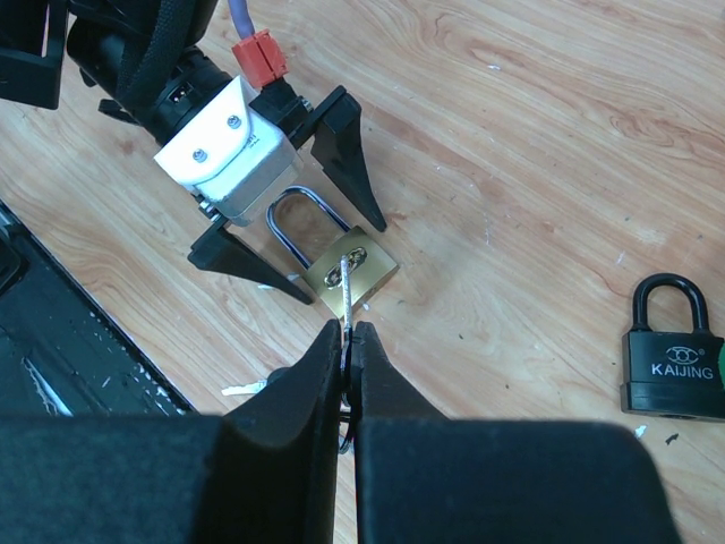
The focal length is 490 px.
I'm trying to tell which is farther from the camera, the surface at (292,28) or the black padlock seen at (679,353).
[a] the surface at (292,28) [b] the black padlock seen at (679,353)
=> a
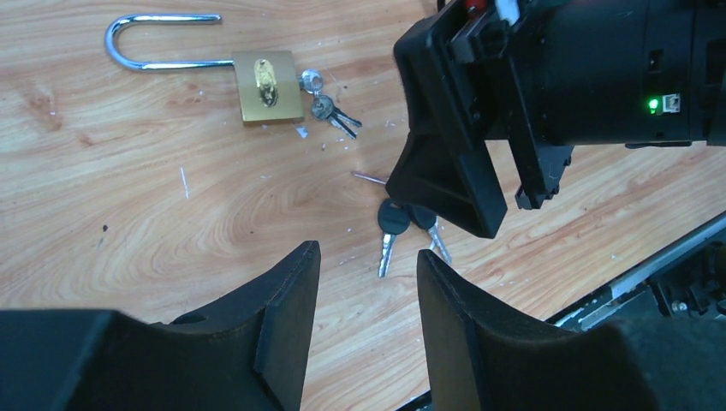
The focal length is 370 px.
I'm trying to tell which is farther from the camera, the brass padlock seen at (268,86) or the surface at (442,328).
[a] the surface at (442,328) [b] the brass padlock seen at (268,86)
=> b
